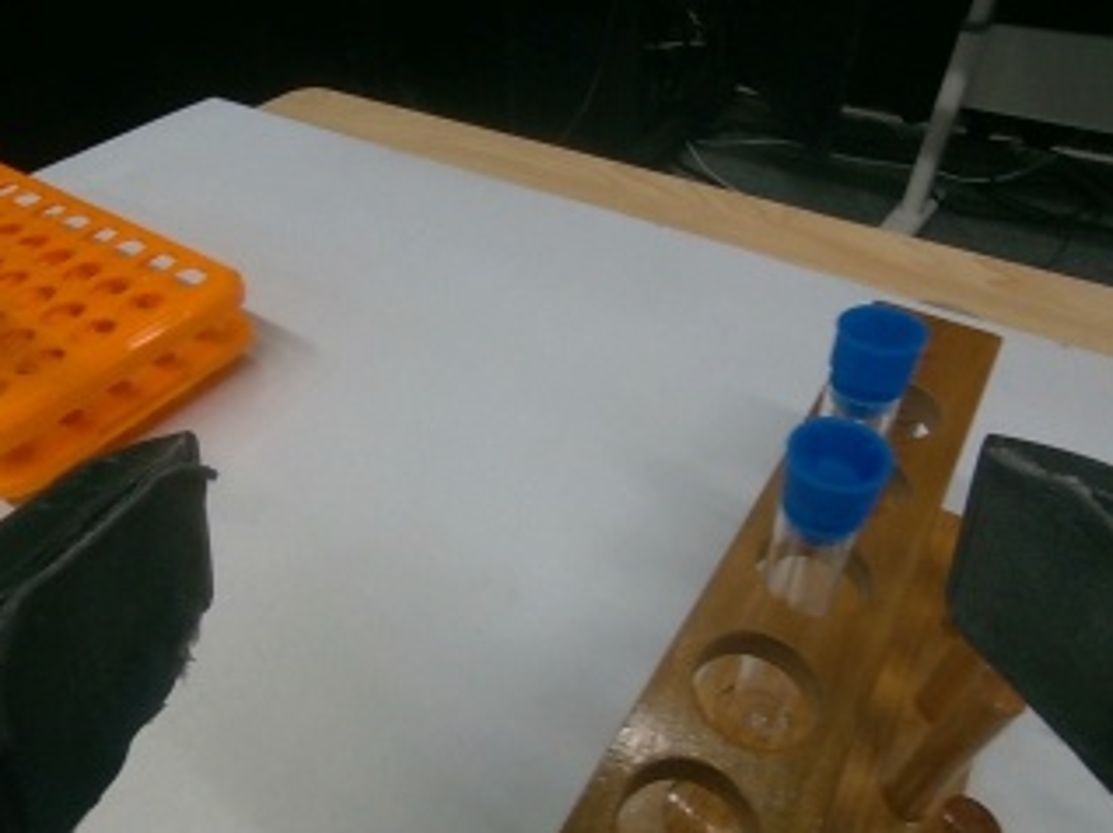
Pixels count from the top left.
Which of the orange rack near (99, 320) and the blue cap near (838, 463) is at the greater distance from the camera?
orange rack
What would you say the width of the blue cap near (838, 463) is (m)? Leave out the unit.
0.014
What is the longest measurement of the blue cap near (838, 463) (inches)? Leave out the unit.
0.8
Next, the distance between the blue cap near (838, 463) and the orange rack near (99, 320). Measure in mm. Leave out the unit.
281
